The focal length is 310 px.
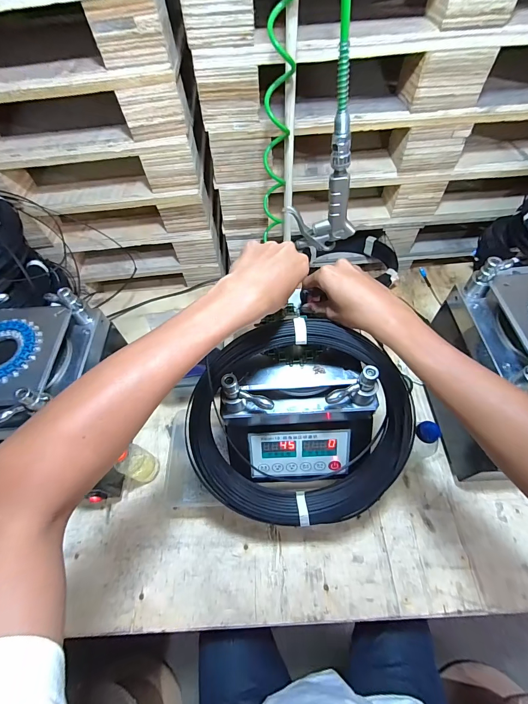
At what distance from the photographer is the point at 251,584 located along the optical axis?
52.1cm

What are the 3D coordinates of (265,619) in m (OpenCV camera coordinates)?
(0.002, 0.422, 0.495)

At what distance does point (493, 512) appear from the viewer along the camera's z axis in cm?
55.3

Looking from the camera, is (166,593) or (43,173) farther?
(43,173)

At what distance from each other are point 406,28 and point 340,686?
3.608 feet

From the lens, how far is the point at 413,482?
1.927 feet

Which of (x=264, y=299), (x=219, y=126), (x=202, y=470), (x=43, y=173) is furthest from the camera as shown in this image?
(x=43, y=173)

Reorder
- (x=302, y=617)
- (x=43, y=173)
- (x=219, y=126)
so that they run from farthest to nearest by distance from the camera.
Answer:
(x=43, y=173) > (x=219, y=126) > (x=302, y=617)

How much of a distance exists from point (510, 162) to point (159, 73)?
82.0 centimetres

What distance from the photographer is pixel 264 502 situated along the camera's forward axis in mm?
470

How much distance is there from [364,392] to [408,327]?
109mm

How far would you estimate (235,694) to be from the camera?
0.51 metres

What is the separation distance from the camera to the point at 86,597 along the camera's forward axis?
52.3 centimetres

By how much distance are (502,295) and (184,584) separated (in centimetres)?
68.2

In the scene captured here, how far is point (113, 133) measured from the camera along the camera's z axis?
71.3 centimetres

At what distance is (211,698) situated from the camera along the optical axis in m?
0.51

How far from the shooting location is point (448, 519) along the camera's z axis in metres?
0.55

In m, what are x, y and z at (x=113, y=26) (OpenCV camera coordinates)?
(-0.262, -0.567, 0.546)

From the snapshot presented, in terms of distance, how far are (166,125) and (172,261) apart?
421mm

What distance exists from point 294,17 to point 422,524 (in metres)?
0.87

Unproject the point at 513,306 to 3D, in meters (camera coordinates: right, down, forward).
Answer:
(0.364, -0.066, 0.456)

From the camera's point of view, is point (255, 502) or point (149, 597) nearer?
point (255, 502)

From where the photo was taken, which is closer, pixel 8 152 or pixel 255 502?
pixel 255 502
